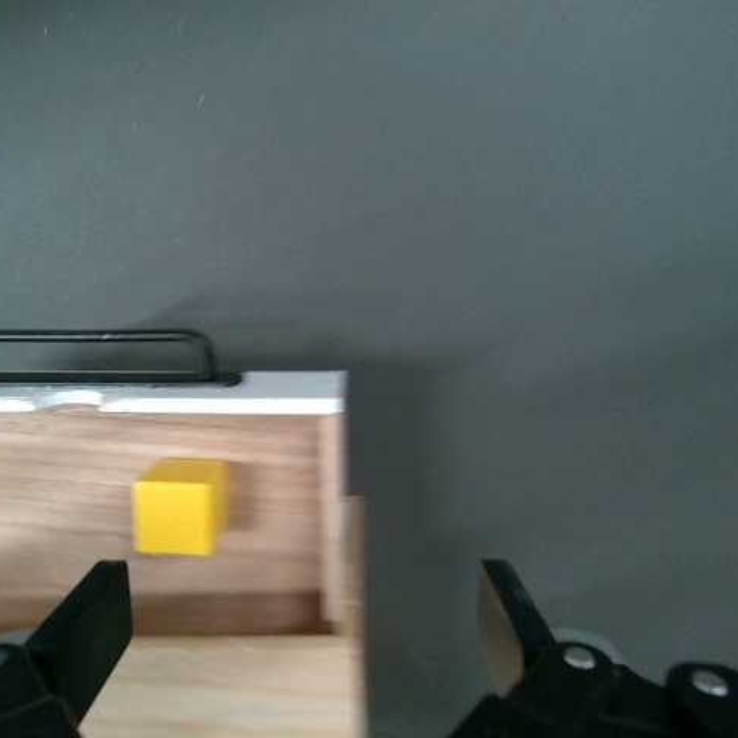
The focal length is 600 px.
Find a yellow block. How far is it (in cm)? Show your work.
Pixel: (182, 492)
Opposite edges: (179, 460), (179, 554)
Apparent span = 554 - 460 = 94 px
Actual span ≈ 6.0 cm
Distance = focal length × actual span / apparent span = 600 × 6.0 / 94 = 38.3 cm
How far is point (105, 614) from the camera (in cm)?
13.6
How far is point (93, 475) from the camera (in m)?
0.410
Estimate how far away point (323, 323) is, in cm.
50.4
